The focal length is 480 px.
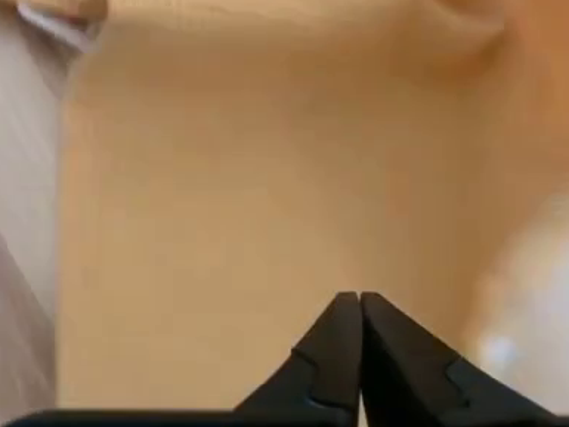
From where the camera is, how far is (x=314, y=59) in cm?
22.7

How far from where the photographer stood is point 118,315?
17.3cm

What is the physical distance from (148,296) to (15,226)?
0.050 m

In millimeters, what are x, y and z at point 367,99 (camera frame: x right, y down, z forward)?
(41, -56, 237)

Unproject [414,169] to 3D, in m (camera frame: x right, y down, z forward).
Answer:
(0.066, -0.022, 0.239)

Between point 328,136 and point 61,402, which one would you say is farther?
point 328,136

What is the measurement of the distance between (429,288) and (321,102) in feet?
0.336

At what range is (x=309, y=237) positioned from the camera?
208mm

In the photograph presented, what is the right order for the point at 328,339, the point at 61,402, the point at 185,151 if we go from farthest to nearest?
the point at 185,151
the point at 61,402
the point at 328,339

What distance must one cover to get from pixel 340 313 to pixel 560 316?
0.228m

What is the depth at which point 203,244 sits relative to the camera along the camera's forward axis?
0.190 m

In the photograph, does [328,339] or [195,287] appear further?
[195,287]

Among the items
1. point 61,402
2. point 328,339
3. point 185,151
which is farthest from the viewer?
point 185,151

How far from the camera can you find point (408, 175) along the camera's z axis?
23.6cm

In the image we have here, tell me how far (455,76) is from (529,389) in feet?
0.561

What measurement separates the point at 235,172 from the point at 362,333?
0.130 metres

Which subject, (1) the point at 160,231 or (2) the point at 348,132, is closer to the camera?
(1) the point at 160,231

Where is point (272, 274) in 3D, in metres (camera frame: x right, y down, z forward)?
(-0.004, 0.025, 0.197)

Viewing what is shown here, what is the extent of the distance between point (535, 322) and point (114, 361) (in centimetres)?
21.3

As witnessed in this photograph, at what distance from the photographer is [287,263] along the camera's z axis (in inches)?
7.91

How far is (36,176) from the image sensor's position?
176 millimetres

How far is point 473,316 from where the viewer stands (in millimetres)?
234

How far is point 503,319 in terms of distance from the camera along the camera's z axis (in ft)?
0.796
